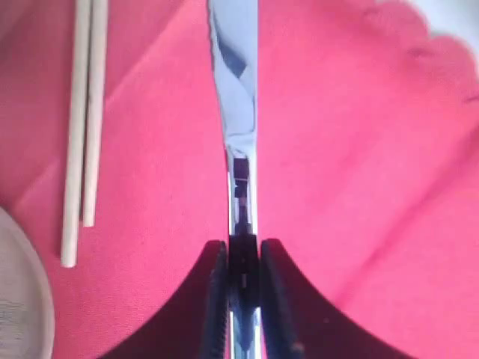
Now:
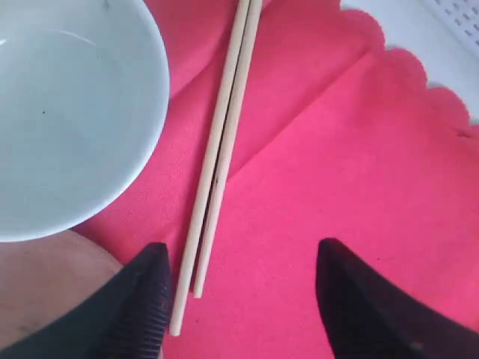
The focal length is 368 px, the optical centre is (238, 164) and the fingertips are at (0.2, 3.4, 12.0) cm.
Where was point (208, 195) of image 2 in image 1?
[84, 116]
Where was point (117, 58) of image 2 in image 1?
out of view
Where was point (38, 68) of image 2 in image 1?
out of view
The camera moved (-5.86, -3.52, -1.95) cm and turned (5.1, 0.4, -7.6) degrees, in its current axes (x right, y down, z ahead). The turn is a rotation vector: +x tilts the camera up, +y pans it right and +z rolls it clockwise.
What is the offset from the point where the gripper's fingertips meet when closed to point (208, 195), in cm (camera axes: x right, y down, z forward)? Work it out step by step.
Match in image 1: (84, 116)
Lens distortion: small
Without the rotation = (84, 116) rotated by (-5.1, -0.4, 7.6) degrees = (88, 129)
Disparity in x = 88 − 208 = -120 px
Pixels from centre = 88 − 238 = -150 px
Depth = (focal length × move right − pixels from centre × move ahead) / disparity = (368 × (-5.86) − (-150) × (-1.95)) / (-120) = (-2156.48 − 292.5) / (-120) = -2448.98 / (-120) = 20.4 cm
Right of the camera = (x − centre x) × depth / focal length = (208 − 238) × 20.4 / 368 = -1.7 cm
Down from the camera = (y − centre y) × depth / focal length = (195 − 164) × 20.4 / 368 = 1.7 cm
Offset = (right, down, depth) − fingertips = (-1.7, 1.7, 20.4) − (0.2, 3.4, 12.0) = (-1.9, -1.7, 8.4) cm
Would closing now pinch that exact spot? no
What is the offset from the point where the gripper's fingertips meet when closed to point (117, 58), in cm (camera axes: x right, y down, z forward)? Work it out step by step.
Match in image 1: out of view, so can't triangulate
Depth by eye ≈ 19.7 cm
Right of the camera = (x − centre x) × depth / focal length = (117 − 238) × 19.7 / 368 = -6.5 cm
Down from the camera = (y − centre y) × depth / focal length = (58 − 164) × 19.7 / 368 = -5.7 cm
Offset = (right, down, depth) − fingertips = (-6.5, -5.7, 19.7) − (0.2, 3.4, 12.0) = (-6.7, -9.1, 7.7) cm
Would closing now pinch that exact spot? no
